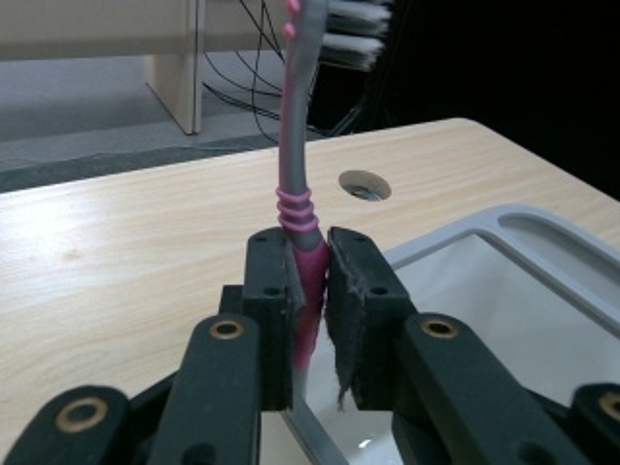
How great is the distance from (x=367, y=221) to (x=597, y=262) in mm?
192

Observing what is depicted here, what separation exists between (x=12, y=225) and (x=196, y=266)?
0.129 m

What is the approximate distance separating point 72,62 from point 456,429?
244.9 centimetres

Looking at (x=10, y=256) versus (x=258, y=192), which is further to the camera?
(x=258, y=192)

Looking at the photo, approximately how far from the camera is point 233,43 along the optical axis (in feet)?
5.025

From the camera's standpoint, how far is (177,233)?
296 millimetres

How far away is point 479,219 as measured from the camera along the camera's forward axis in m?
0.171

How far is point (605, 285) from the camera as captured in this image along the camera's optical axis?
17.1 cm

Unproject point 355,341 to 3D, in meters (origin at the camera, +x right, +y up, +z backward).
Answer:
(0.008, -0.021, -0.080)

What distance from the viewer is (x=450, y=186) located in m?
0.425

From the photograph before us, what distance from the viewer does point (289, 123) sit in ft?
0.296

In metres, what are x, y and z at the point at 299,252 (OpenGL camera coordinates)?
(-0.003, -0.005, -0.100)

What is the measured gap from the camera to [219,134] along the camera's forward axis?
5.659 ft

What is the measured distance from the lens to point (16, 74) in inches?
70.59

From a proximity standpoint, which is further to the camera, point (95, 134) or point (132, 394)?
point (95, 134)

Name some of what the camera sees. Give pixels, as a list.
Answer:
- toothbrush (301, 183)

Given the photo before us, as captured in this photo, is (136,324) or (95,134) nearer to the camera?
(136,324)

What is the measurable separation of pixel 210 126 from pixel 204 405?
1.814 meters
